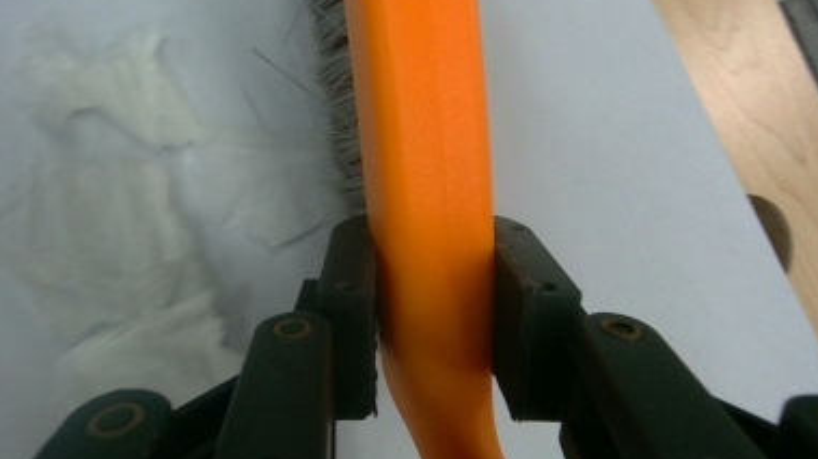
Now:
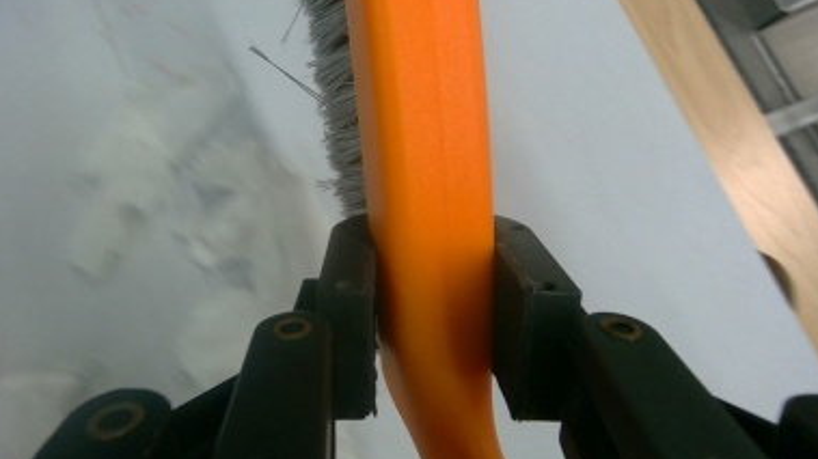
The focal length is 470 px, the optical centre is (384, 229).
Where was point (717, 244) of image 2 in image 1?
[693, 200]
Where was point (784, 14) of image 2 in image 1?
out of view
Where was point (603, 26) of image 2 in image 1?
out of view
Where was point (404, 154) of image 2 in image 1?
moved
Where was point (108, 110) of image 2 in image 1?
out of view
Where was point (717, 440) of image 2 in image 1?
on the gripper
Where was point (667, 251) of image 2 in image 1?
[620, 221]
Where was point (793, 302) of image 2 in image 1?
[788, 257]
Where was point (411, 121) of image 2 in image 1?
moved
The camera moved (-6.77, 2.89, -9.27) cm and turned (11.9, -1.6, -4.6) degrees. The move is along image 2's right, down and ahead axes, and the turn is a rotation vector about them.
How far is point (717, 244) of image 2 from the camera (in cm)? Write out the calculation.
Match in image 1: (693, 200)
Lens distortion: small
Without the rotation = (693, 200) rotated by (-11.9, 1.6, 4.6) degrees = (714, 325)
Shift in y = 325 - 244 = 81 px
Pixels from centre = 325 - 229 = 96 px
Depth = (focal length * move down - pixels from centre * move ahead) / shift = (470 * 2.89 - 96 * (-9.27)) / 81 = (1358.3 - (-889.92)) / 81 = 2248.22 / 81 = 27.8 cm
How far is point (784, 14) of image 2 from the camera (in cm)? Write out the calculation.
Match in image 1: out of view, so can't triangulate
Estimated depth ≈ 146.7 cm
